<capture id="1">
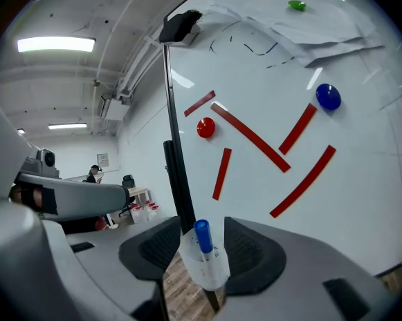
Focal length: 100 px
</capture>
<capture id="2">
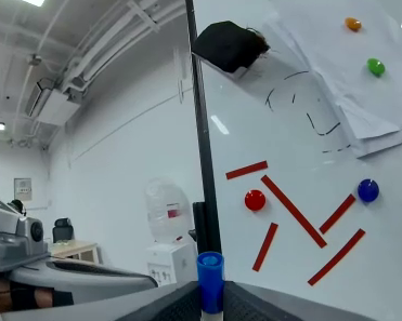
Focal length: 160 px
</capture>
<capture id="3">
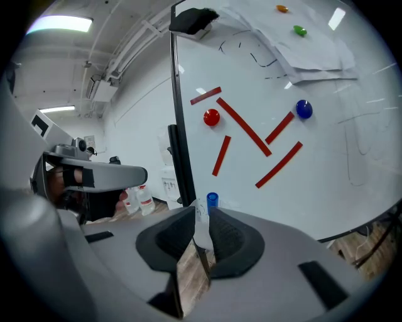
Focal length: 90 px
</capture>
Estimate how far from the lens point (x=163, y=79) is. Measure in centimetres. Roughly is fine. 119
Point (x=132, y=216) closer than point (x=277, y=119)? No.
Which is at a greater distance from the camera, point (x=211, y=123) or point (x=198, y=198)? point (x=198, y=198)
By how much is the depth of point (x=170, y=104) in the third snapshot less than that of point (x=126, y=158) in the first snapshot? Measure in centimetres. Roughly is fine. 194
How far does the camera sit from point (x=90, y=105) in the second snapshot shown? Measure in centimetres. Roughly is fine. 253
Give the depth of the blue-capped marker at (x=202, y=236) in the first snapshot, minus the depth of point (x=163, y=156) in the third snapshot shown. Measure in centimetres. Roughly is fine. -108
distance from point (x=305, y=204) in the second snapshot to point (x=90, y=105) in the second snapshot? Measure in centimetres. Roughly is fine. 324
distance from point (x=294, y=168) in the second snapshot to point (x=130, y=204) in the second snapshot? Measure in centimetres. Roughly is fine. 177
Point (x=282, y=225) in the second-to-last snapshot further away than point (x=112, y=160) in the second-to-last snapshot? No.
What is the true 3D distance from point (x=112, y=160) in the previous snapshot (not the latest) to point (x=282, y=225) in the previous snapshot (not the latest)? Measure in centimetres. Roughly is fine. 212
